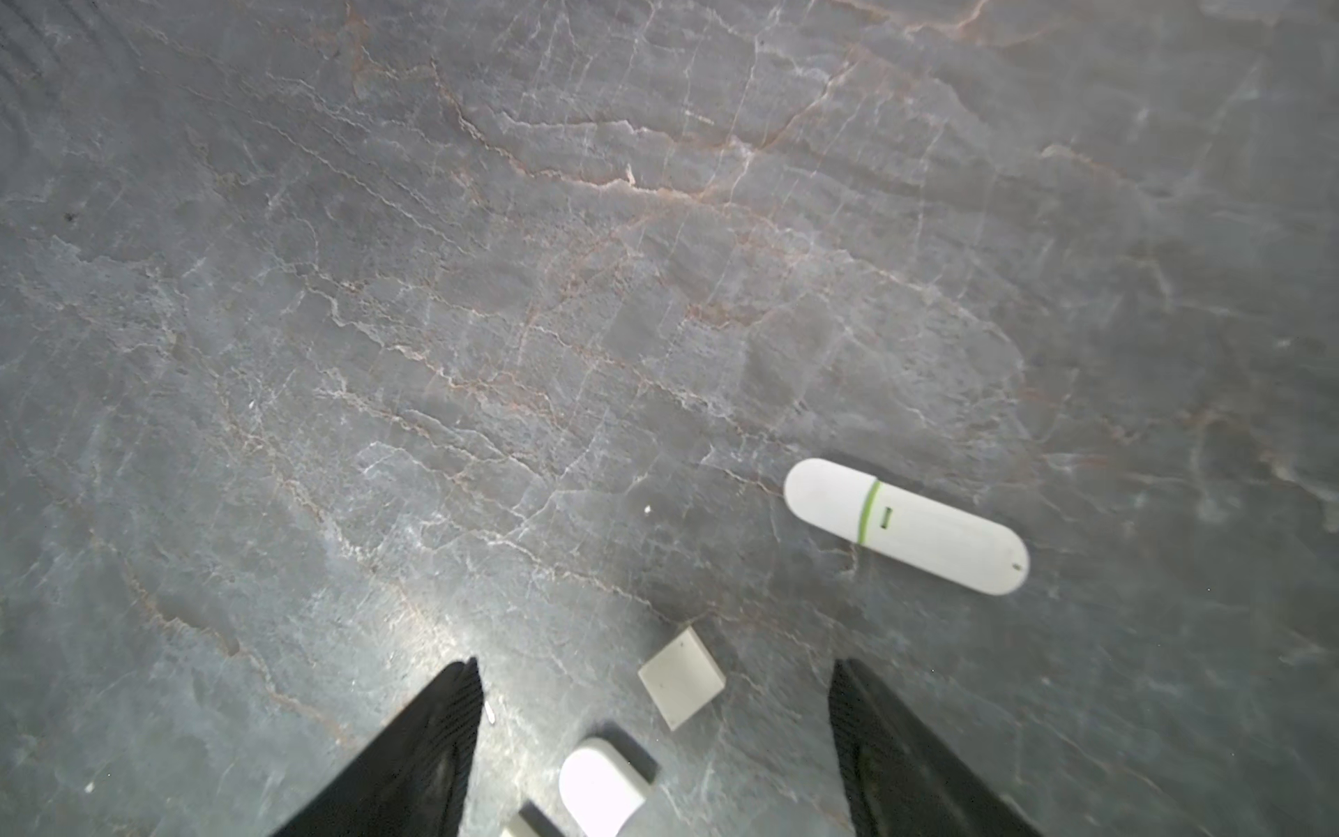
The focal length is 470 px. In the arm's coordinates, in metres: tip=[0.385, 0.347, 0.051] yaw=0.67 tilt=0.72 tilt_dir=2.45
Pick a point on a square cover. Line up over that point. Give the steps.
Square cover: pixel (681, 678)
Going straight down, the gripper lands at: (679, 649)
Error right in the image ≈ 0.001 m
Error up in the image ≈ -0.006 m
Image right, in the arm's axes = (cos(yaw), sin(yaw)) = (cos(0.67), sin(0.67)) = (0.784, 0.621)
Image up, in the arm's axes = (-sin(yaw), cos(yaw)) = (-0.621, 0.784)
Move = error right × image right + error up × image up = 0.001 × (0.784, 0.621) + (-0.006) × (-0.621, 0.784) = (0.005, -0.004) m
Target = tip + move = (0.385, 0.347) + (0.005, -0.004) = (0.390, 0.343) m
Distance to move = √(0.005² + (-0.004)²) = 0.006 m
Lined up before the move (within 0.02 m)? 0.006 < 0.02, so yes
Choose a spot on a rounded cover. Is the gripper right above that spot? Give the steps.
Rounded cover: pixel (601, 789)
Going straight down, the gripper lands at: (679, 649)
Error right in the image ≈ -0.020 m
Error up in the image ≈ -0.032 m
Image right, in the arm's axes = (cos(yaw), sin(yaw)) = (cos(0.67), sin(0.67)) = (0.784, 0.621)
Image up, in the arm's axes = (-sin(yaw), cos(yaw)) = (-0.621, 0.784)
Move = error right × image right + error up × image up = -0.020 × (0.784, 0.621) + (-0.032) × (-0.621, 0.784) = (0.004, -0.038) m
Target = tip + move = (0.385, 0.347) + (0.004, -0.038) = (0.389, 0.309) m
Distance to move = √(0.004² + (-0.038)²) = 0.038 m
Lined up (within 0.02 m)? 0.038 ≥ 0.02, so no
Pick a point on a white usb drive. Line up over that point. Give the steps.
White usb drive: pixel (904, 524)
Going straight down, the gripper lands at: (679, 649)
Error right in the image ≈ 0.060 m
Error up in the image ≈ 0.030 m
Image right, in the arm's axes = (cos(yaw), sin(yaw)) = (cos(0.67), sin(0.67)) = (0.784, 0.621)
Image up, in the arm's axes = (-sin(yaw), cos(yaw)) = (-0.621, 0.784)
Move = error right × image right + error up × image up = 0.060 × (0.784, 0.621) + 0.030 × (-0.621, 0.784) = (0.028, 0.061) m
Target = tip + move = (0.385, 0.347) + (0.028, 0.061) = (0.413, 0.408) m
Distance to move = √(0.028² + 0.061²) = 0.067 m
Lined up before the move (within 0.02 m)? 0.067 ≥ 0.02, so no
